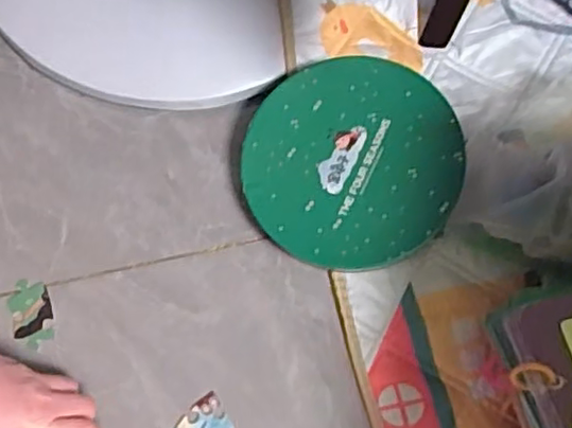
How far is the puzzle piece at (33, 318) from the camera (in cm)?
56.1
